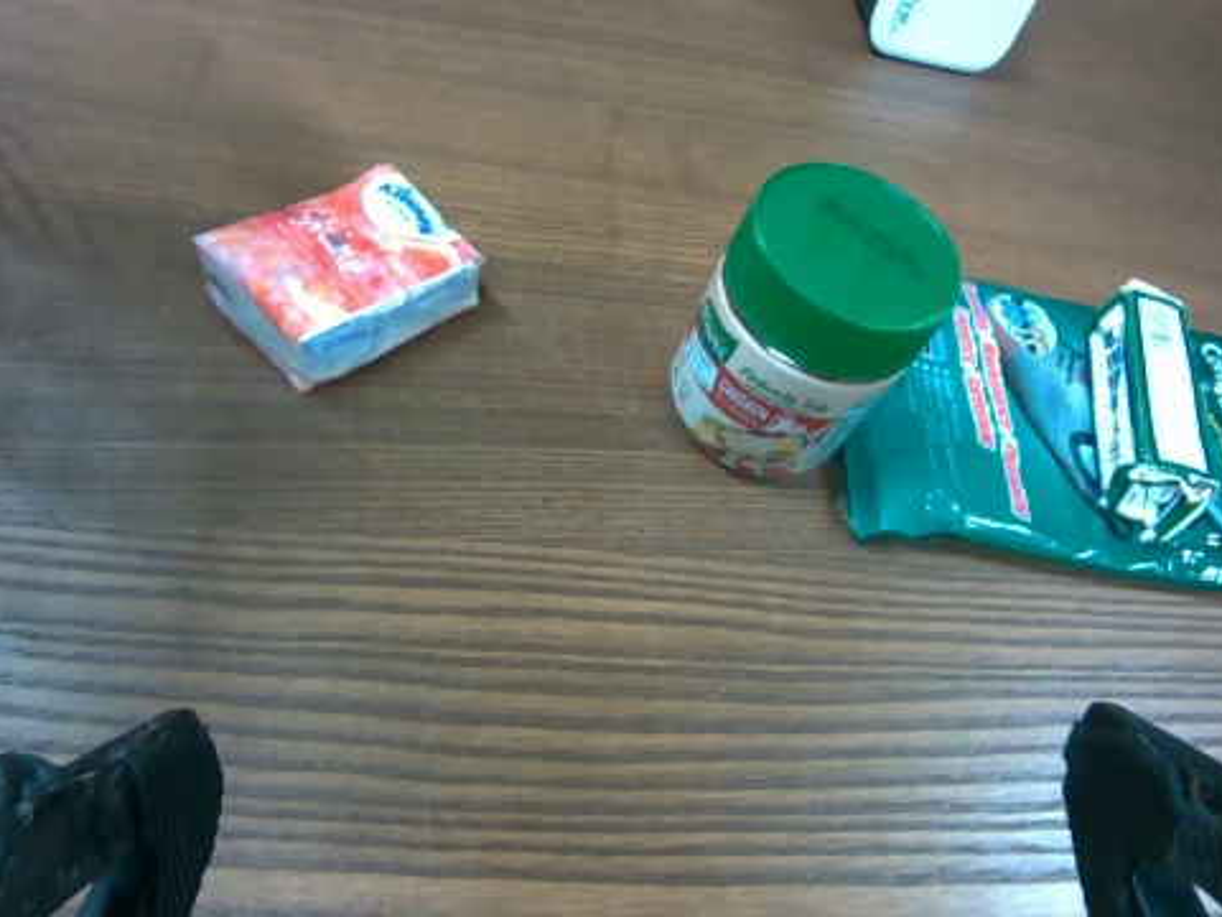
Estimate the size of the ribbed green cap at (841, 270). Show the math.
Actual span ~ 6.1 cm
Endpoints: (750, 212), (934, 330)
Span in pixels = sqrt((934 - 750)**2 + (330 - 212)**2) = 219 px
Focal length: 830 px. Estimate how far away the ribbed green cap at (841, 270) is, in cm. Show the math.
Depth = focal length * actual span / span in pixels = 830 * 6.1 / 219 = 23.1 cm
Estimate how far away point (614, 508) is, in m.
0.27
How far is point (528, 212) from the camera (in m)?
0.33
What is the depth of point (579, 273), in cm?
31.7
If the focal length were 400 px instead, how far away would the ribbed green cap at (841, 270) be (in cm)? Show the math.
Depth = focal length * actual span / span in pixels = 400 * 6.1 / 219 = 11.1 cm
